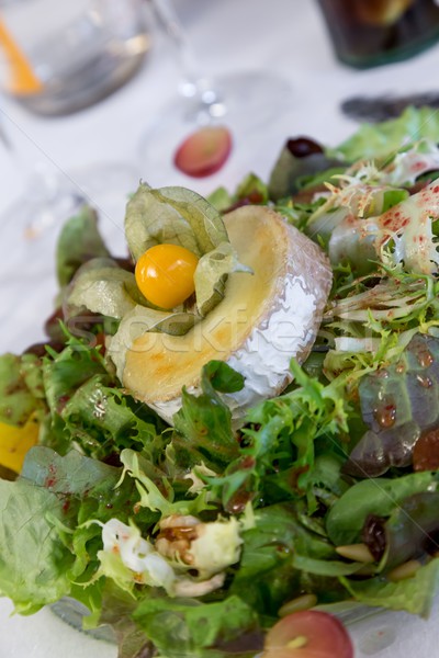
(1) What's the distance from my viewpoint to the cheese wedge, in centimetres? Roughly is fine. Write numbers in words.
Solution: thirty-six centimetres
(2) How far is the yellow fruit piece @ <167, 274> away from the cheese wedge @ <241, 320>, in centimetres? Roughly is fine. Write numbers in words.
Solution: two centimetres
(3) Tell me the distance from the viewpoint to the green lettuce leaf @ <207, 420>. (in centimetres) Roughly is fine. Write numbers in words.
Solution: thirty-five centimetres
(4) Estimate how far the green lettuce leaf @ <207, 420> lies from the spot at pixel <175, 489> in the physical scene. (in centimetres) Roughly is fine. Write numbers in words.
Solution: two centimetres
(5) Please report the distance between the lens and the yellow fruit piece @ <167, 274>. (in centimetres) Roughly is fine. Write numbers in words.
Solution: thirty-five centimetres
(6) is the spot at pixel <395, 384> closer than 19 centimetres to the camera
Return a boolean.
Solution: false
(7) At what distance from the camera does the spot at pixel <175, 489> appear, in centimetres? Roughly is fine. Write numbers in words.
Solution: thirty-six centimetres
